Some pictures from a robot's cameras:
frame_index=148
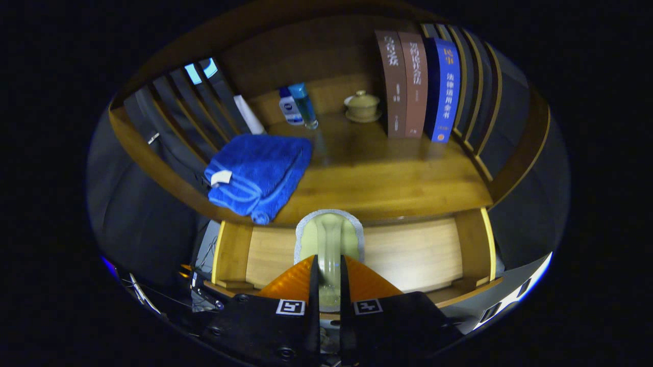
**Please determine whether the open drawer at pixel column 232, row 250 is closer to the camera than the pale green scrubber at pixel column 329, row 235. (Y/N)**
N

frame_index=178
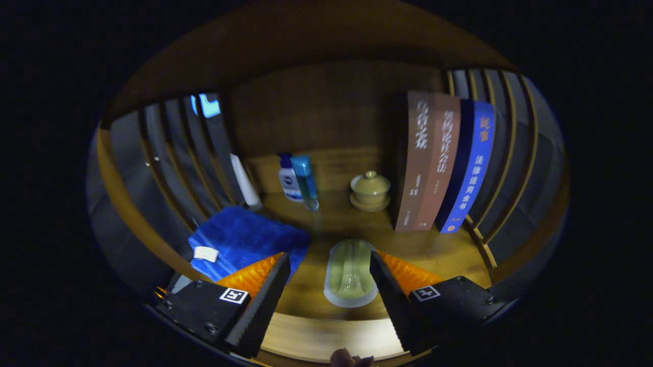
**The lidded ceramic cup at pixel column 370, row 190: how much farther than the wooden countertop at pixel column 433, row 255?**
About 8.7 centimeters

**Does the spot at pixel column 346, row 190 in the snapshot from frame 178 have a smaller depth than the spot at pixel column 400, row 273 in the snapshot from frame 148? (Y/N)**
N

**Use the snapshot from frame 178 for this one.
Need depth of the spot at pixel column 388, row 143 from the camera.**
About 32.7 centimeters

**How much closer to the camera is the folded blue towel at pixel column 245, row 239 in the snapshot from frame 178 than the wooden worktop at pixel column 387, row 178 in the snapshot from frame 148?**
3.5 centimeters

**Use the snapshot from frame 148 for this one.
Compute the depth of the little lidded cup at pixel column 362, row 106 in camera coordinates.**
About 29.9 centimeters

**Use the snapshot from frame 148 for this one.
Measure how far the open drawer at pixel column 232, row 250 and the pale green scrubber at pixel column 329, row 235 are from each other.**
About 27.5 centimeters

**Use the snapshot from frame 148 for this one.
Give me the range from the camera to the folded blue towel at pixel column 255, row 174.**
About 24.3 centimeters

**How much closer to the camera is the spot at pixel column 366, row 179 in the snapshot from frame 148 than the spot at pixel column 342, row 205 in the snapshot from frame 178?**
10.0 centimeters

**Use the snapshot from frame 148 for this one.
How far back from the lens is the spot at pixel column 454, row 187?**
About 21.4 centimeters

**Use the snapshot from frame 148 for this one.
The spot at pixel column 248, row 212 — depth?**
About 24.6 centimeters

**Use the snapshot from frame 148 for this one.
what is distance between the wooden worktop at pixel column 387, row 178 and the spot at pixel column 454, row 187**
About 11.5 centimeters

